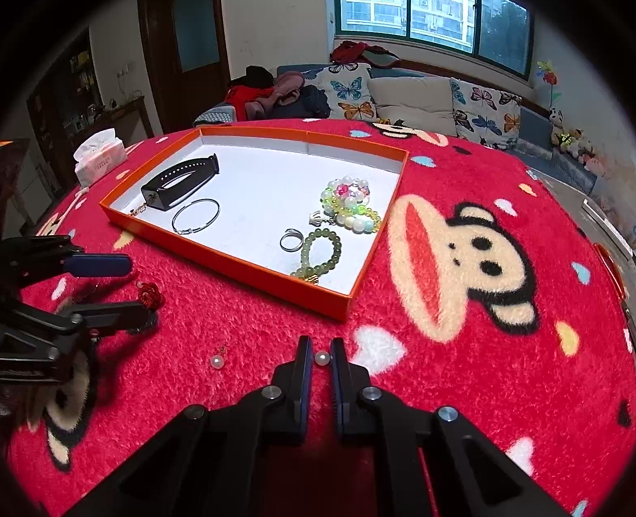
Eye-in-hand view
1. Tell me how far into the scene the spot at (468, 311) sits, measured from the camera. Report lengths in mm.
Its depth is about 143 mm.
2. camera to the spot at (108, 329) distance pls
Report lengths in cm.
Depth: 10.0 cm.
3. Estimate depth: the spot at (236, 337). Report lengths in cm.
14.0 cm or so.
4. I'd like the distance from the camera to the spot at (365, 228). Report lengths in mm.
Close to 191 mm.
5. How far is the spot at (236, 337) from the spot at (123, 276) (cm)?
My estimate is 13.0 cm.
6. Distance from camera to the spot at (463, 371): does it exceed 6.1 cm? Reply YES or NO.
YES
